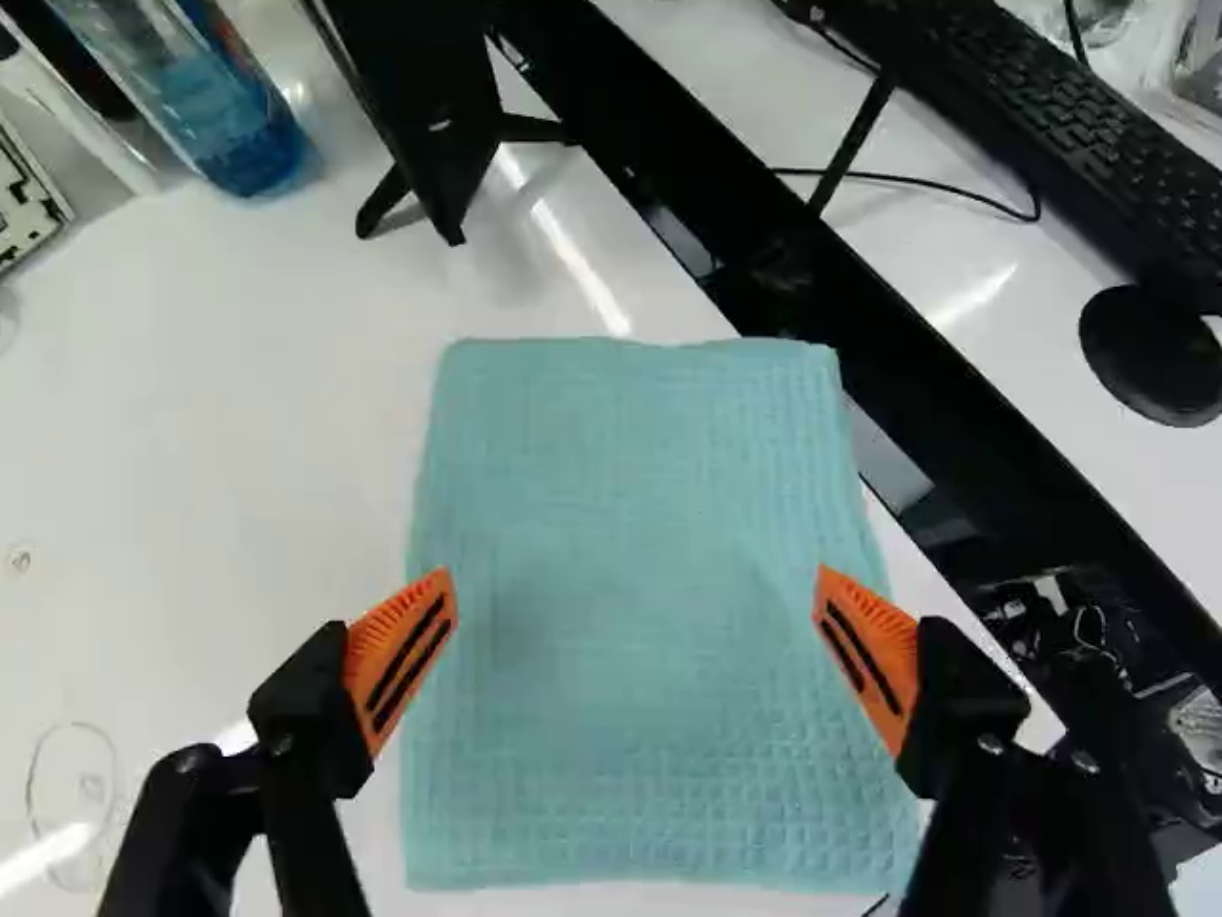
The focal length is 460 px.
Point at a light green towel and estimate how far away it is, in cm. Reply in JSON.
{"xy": [634, 711], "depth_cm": 19.4}
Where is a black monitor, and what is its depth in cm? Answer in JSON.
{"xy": [413, 62], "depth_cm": 16.9}
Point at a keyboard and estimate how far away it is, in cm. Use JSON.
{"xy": [1121, 180], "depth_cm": 25.6}
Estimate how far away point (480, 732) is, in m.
0.192
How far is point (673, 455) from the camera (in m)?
0.226
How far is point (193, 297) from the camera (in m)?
0.269
